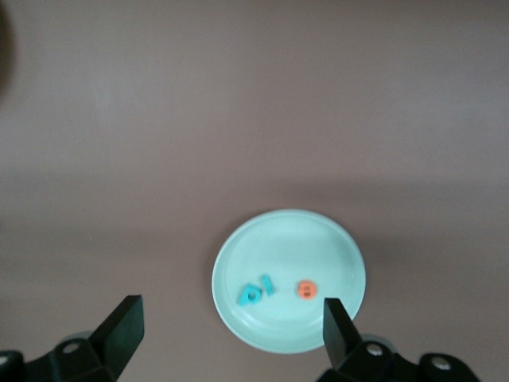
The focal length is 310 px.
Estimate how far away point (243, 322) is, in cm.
42.0
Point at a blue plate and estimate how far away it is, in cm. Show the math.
Pixel: (281, 248)
Endpoints: (231, 330), (344, 229)
Apparent size = √((344 − 231)² + (330 − 229)²) = 152 px
Physical size ≈ 20.1 cm
Depth = focal length × physical size ÷ apparent size = 310 × 20.1 ÷ 152 = 41.0 cm
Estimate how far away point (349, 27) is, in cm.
36.3
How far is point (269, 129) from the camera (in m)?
0.385
